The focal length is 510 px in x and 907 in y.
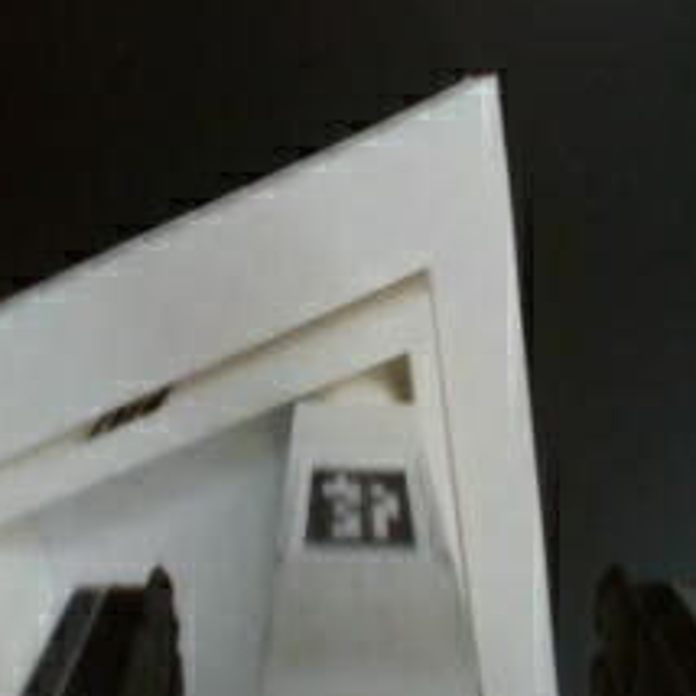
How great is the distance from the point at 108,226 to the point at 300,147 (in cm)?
5.7

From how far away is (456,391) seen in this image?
0.127 metres

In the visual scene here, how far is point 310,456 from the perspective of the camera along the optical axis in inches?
4.54

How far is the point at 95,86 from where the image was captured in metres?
0.144

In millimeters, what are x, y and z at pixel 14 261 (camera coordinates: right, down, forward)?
(-97, -14, 151)

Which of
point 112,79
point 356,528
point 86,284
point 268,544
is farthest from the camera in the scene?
point 268,544

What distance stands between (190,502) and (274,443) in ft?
0.096

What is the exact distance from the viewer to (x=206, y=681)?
0.173 m

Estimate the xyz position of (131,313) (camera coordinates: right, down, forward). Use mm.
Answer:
(-52, -5, 125)

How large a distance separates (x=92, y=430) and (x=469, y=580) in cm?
10.1

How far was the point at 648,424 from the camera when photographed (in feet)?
0.526

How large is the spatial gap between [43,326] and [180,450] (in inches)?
1.80

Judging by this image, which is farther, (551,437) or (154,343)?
(551,437)

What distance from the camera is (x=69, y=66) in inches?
5.65

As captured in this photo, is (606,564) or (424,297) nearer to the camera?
(424,297)

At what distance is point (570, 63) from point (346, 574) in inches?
4.19

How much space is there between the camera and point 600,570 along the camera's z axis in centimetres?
16.8

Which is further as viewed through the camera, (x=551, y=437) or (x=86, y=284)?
(x=551, y=437)

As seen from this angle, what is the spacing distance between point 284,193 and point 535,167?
0.075m

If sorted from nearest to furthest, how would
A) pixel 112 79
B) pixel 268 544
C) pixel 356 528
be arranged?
pixel 356 528 < pixel 112 79 < pixel 268 544

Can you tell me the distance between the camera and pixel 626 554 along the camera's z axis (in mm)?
167

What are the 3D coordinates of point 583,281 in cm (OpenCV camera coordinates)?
(7.1, -1.1, 15.3)

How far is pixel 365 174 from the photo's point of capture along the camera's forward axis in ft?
0.389
